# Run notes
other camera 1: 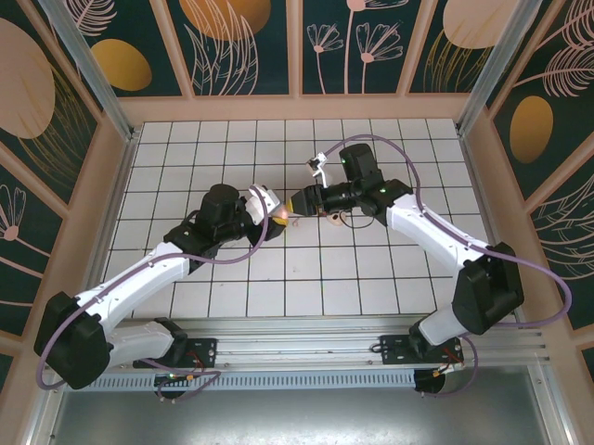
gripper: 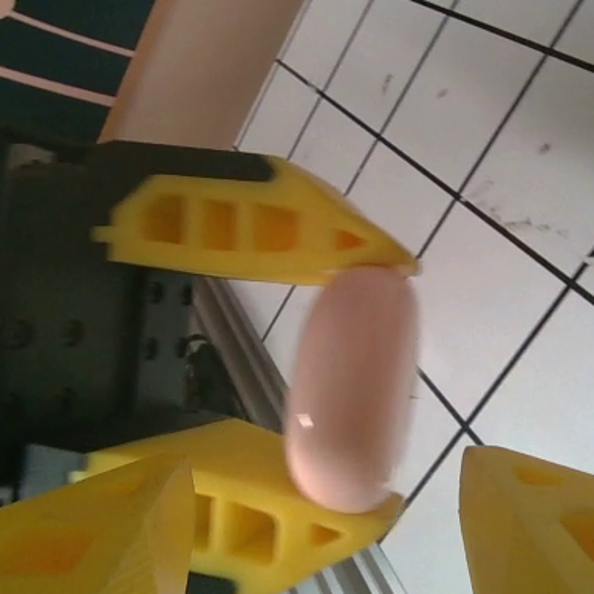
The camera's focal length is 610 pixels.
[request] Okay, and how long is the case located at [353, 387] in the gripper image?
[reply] about 4.5 cm
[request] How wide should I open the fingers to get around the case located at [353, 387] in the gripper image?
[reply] about 2.3 cm
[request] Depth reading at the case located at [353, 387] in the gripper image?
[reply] about 10.6 cm
